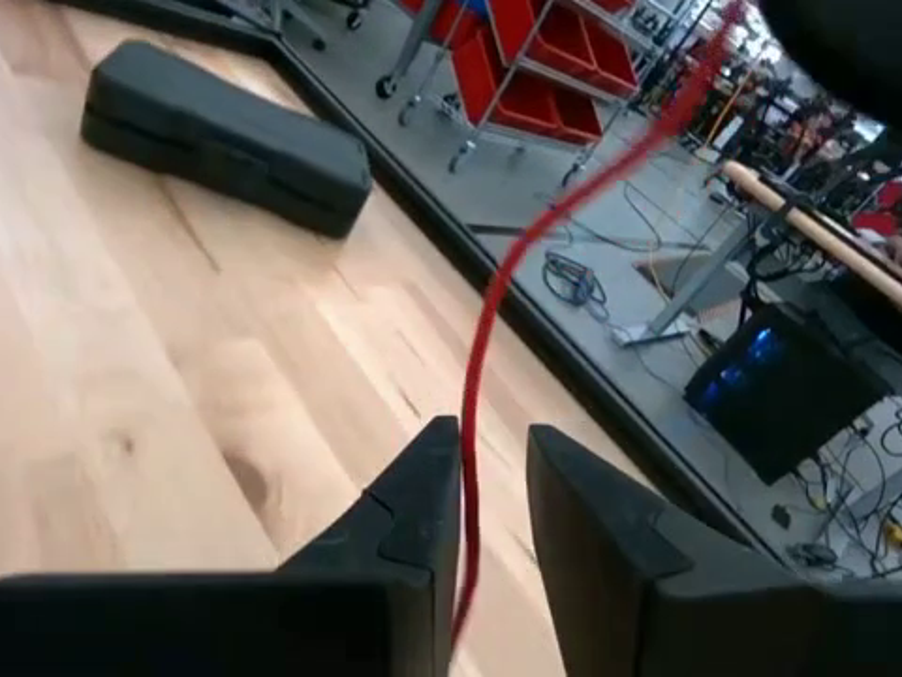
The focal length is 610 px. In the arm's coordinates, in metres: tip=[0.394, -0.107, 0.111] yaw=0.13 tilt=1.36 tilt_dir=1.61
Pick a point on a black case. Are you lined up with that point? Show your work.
Black case: at (170, 119)
Where the gripper would land if lowered vertically: below the picture
Error right in the picture ≈ -0.139 m
Error up in the picture ≈ 0.250 m
Picture right, in the arm's axes = (cos(yaw), sin(yaw)) = (cos(0.13), sin(0.13)) = (0.992, 0.130)
Picture up, in the arm's axes = (-sin(yaw), cos(yaw)) = (-0.130, 0.992)
Move = error right × picture right + error up × picture up = -0.139 × (0.992, 0.130) + 0.250 × (-0.130, 0.992) = (-0.170, 0.230) m
New position = tip + move = (0.394, -0.107) + (-0.170, 0.230) = (0.224, 0.123) m
Distance to move = √((-0.170)² + 0.230²) = 0.286 m
Lined up (within 0.02 m)? 0.286 ≥ 0.02, so no
